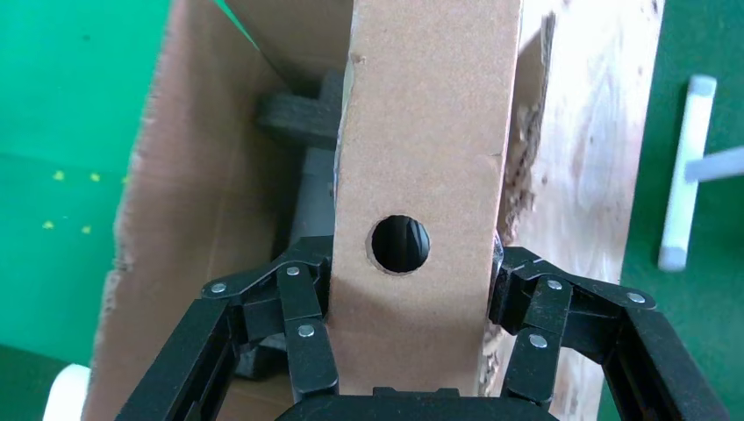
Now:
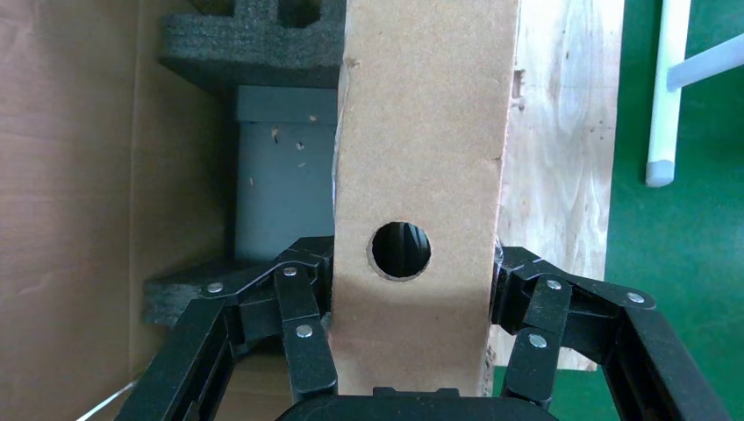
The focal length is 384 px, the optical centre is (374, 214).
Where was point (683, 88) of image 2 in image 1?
[701, 182]
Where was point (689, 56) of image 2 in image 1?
[707, 153]
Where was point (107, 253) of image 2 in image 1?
[193, 270]
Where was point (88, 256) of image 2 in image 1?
[182, 271]
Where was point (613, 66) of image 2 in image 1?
[634, 155]
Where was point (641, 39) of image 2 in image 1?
[663, 133]
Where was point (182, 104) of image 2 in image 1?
[262, 156]
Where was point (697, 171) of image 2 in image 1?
[709, 262]
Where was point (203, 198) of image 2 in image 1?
[262, 231]
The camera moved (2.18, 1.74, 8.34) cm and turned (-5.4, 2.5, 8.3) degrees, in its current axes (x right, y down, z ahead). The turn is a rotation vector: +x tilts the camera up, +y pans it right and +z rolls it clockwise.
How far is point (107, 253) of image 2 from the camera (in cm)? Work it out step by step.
Match in image 1: (193, 270)
Lens distortion: small
Corrected for the turn = (193, 270) rotated by (5.4, -2.5, -8.3) degrees = (182, 261)
Disparity in x = 182 − 107 = 75 px
Pixels from centre = 182 − 374 = -192 px
Depth = (focal length × move right − pixels from centre × move ahead) / disparity = (384 × 2.18 − (-192) × 8.34) / 75 = (837.12 − (-1601.28)) / 75 = 2438.4 / 75 = 32.5 cm
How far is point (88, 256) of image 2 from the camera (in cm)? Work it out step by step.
Match in image 1: (182, 271)
Lens distortion: small
Corrected for the turn = (182, 271) rotated by (5.4, -2.5, -8.3) degrees = (171, 264)
Disparity in x = 171 − 88 = 83 px
Pixels from centre = 171 − 374 = -203 px
Depth = (focal length × move right − pixels from centre × move ahead) / disparity = (384 × 2.18 − (-203) × 8.34) / 83 = (837.12 − (-1693.02)) / 83 = 2530.14 / 83 = 30.5 cm
